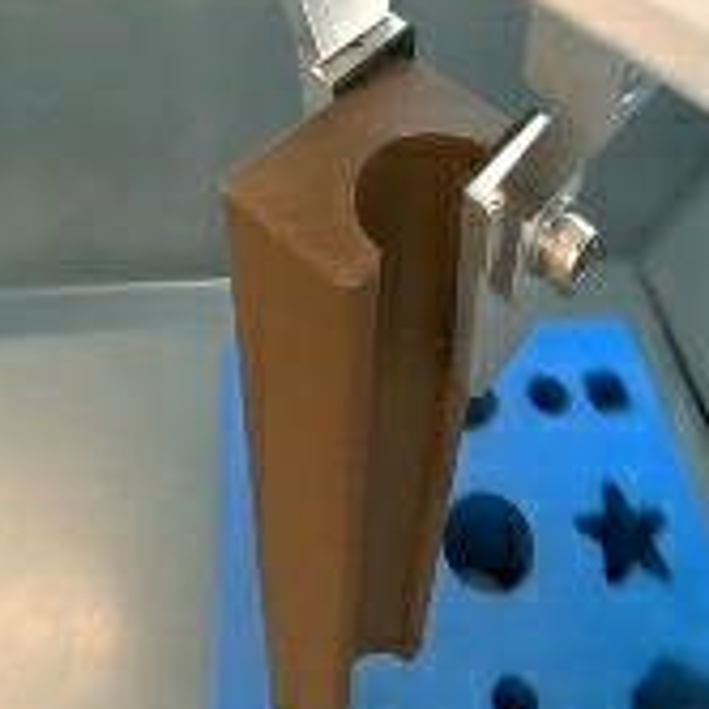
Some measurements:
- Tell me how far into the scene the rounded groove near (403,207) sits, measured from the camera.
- 0.131 meters, roughly.
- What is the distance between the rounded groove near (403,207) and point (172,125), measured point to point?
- The distance is about 0.340 meters.
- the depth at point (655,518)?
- Around 0.311 meters.
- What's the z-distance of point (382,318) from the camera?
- It's about 0.142 meters away.
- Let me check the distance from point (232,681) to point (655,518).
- Around 0.204 meters, point to point.
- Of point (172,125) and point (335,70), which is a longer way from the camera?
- Point (172,125) sits farther back.
